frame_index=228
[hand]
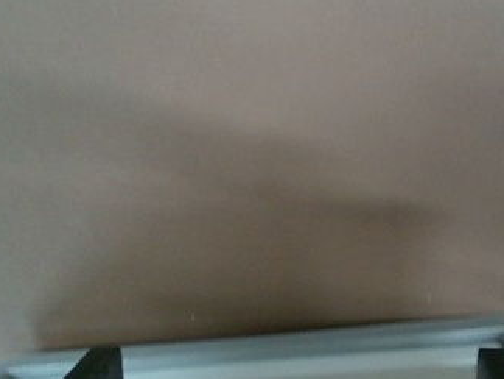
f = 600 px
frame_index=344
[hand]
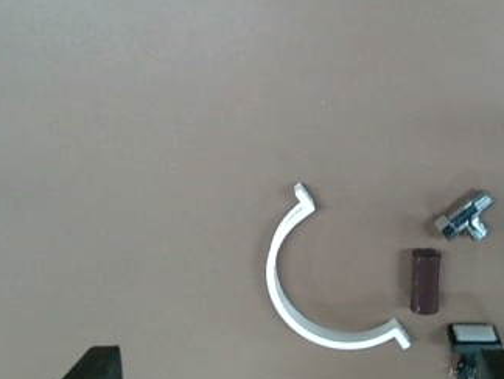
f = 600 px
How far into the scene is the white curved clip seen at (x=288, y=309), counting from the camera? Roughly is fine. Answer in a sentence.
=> From the viewpoint of this photo, the white curved clip seen at (x=288, y=309) is 62 centimeters away.
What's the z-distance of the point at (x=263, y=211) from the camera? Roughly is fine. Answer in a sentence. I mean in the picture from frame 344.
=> The picture puts the point at (x=263, y=211) at a depth of 62 centimeters.
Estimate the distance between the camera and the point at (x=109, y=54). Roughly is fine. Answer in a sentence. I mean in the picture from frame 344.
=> Relative to the camera, the point at (x=109, y=54) sits at a depth of 60 centimeters.
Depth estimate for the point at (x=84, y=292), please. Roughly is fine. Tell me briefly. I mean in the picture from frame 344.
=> The depth of the point at (x=84, y=292) is 66 centimeters.
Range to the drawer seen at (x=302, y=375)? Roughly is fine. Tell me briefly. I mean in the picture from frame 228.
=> The drawer seen at (x=302, y=375) sits 31 centimeters from the camera.
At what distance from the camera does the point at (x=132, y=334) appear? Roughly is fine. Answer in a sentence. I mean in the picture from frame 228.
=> The camera sees the point at (x=132, y=334) at a depth of 34 centimeters.
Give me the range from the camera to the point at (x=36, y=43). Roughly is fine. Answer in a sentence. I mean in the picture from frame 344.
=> The camera is separated from the point at (x=36, y=43) by 61 centimeters.
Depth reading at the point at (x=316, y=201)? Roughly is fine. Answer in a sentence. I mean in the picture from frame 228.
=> The camera sees the point at (x=316, y=201) at a depth of 30 centimeters.
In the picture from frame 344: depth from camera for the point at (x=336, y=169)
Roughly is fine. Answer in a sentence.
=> The estimated depth of the point at (x=336, y=169) from the camera is 60 centimeters.
